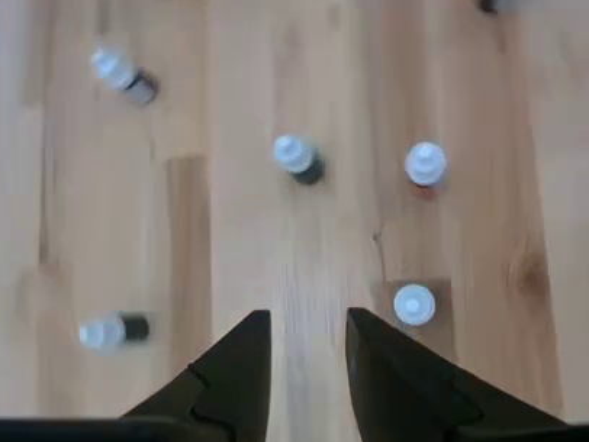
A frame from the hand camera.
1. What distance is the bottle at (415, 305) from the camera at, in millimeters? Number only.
200
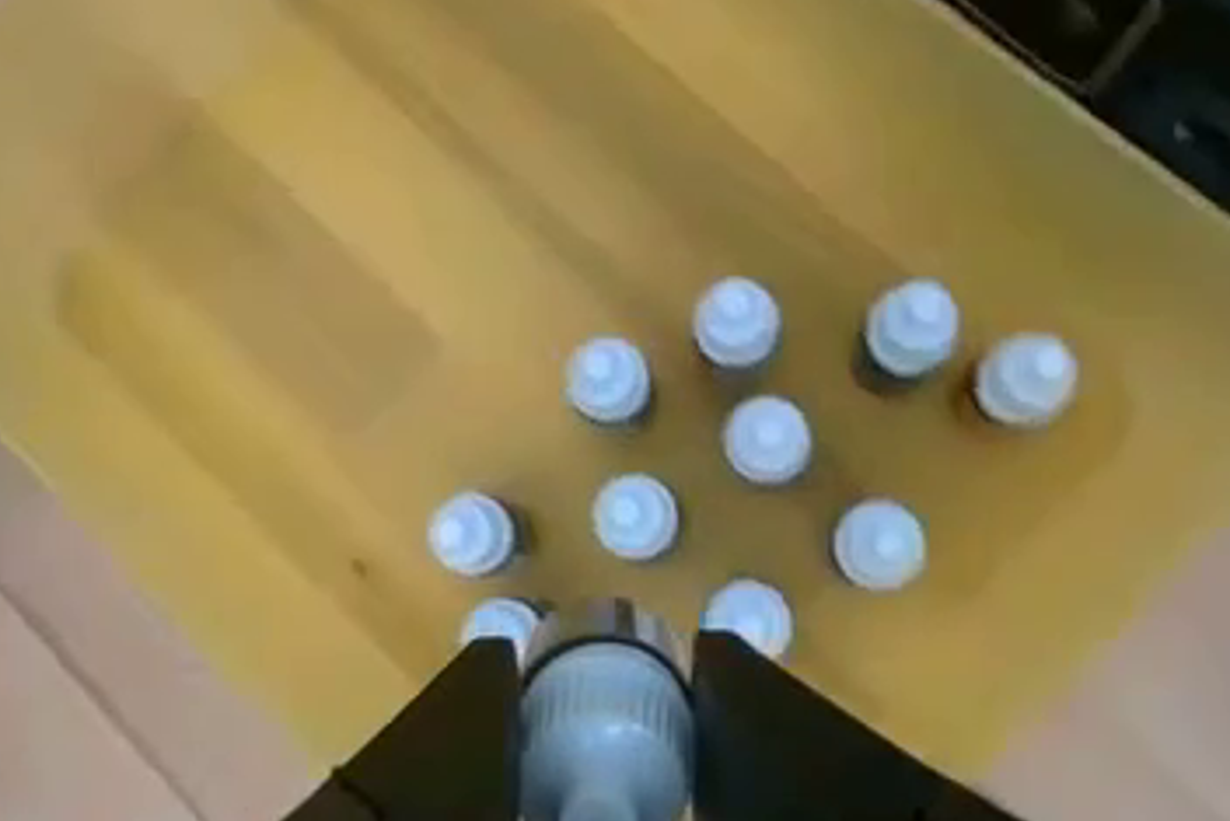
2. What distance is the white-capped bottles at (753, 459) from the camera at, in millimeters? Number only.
232
